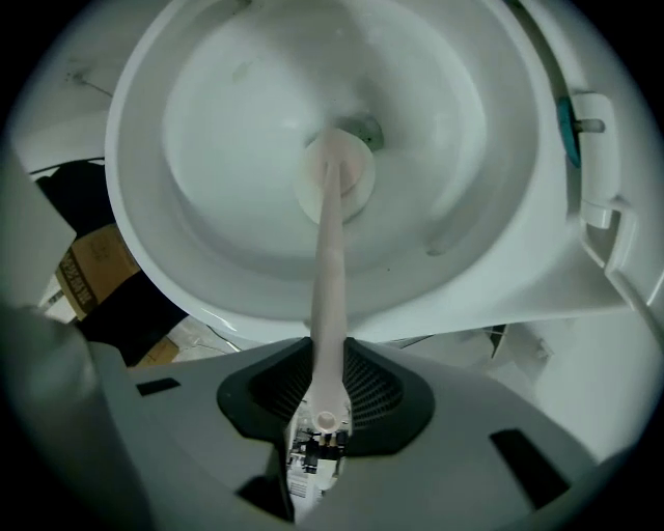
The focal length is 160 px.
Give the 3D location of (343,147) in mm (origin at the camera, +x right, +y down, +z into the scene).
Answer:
(14, -138, 160)

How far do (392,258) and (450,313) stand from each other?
0.229 feet

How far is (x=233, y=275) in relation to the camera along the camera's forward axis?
15.8 centimetres

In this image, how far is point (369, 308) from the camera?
108mm

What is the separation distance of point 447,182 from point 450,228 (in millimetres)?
49

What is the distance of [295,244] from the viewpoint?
0.178 m

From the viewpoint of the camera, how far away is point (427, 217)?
133 millimetres

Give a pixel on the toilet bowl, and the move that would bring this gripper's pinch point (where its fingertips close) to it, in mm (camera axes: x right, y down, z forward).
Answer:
(209, 146), offset (-141, -195, 27)

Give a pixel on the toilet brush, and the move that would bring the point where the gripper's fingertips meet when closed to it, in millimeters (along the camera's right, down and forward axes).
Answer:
(330,260), offset (6, -56, 12)

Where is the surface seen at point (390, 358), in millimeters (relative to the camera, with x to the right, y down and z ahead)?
(31, 50, 73)

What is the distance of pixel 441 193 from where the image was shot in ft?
0.403

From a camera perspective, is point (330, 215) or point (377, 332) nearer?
point (377, 332)

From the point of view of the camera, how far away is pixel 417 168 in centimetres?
14.5

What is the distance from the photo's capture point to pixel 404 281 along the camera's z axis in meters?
0.116

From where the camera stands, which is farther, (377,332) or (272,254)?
(272,254)

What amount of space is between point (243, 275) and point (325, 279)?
10.5 cm

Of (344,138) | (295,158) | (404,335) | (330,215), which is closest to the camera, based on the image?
(404,335)

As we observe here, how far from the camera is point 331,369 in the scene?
0.324ft

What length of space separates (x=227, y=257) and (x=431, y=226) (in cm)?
22.1

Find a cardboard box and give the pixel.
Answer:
(88, 264)
